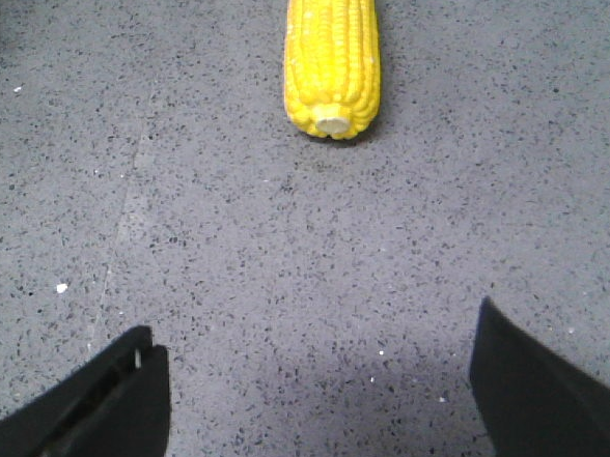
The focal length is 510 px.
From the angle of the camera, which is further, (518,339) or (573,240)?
(573,240)

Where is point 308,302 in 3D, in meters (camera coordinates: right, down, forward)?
(0.002, 0.035, 0.246)

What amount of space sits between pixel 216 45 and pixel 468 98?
0.158 metres

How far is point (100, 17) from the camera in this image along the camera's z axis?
33.2 cm

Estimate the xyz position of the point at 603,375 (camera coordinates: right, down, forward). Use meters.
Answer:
(0.133, 0.065, 0.230)

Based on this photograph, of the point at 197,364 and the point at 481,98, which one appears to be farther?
the point at 481,98

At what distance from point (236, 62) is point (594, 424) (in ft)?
0.942

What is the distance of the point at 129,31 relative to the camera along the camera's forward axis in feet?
1.071

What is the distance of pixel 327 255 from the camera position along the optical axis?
0.257m

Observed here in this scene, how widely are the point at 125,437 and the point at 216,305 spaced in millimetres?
154

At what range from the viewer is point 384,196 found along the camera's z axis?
272 mm

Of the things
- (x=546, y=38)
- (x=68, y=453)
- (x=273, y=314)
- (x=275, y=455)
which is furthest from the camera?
(x=546, y=38)

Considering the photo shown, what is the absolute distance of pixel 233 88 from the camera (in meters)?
0.305

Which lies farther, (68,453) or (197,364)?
(197,364)

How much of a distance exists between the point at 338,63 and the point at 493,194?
106mm

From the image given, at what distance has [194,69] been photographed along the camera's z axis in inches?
12.28

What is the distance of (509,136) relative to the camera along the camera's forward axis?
0.288 meters

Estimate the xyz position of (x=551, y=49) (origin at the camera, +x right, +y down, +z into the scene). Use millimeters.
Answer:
(153, -111, 317)

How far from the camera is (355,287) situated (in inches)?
9.82

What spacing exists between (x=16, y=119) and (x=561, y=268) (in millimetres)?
306

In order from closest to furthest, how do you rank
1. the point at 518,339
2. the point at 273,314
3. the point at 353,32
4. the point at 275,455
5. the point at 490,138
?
the point at 518,339, the point at 275,455, the point at 273,314, the point at 353,32, the point at 490,138

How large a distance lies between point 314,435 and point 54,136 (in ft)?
0.702

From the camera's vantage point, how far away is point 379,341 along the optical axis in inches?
9.35
